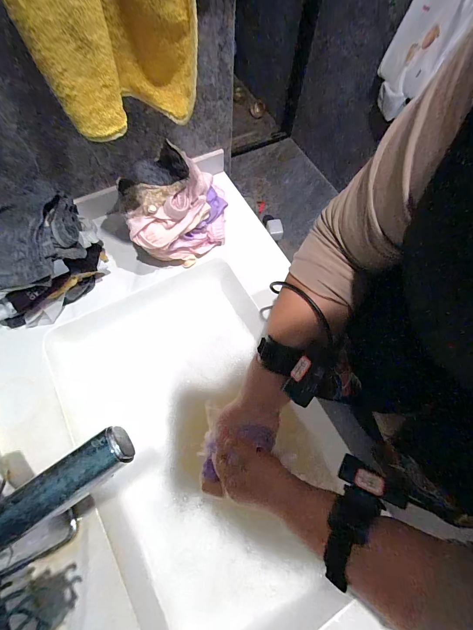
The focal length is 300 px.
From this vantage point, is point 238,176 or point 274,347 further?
point 238,176

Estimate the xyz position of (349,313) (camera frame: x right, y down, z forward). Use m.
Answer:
(0.126, -0.002, 0.341)

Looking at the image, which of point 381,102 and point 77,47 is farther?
point 381,102

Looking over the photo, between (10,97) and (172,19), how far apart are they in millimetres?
252

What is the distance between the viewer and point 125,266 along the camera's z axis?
548 millimetres

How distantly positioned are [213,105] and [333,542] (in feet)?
2.086

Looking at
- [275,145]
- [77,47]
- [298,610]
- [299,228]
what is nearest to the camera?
[77,47]

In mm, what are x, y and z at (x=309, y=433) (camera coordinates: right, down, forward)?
(122, 198, 508)

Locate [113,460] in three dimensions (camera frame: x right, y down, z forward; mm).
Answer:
(-85, 101, 210)

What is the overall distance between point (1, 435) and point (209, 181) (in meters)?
0.486

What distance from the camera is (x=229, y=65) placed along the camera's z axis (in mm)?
479

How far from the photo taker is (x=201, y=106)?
50.8cm

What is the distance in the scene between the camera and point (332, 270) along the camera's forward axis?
333 mm

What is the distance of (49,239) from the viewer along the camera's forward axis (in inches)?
16.55

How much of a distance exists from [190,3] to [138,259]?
1.201 ft

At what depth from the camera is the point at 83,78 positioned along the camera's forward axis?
11.08 inches

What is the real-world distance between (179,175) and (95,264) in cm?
19.5

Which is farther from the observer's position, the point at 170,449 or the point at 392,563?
the point at 170,449

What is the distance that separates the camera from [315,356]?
0.358 metres

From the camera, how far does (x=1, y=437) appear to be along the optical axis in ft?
1.400

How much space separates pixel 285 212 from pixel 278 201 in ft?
0.254

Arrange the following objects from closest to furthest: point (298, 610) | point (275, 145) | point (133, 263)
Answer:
point (298, 610)
point (133, 263)
point (275, 145)

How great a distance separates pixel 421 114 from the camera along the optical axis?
21.0cm
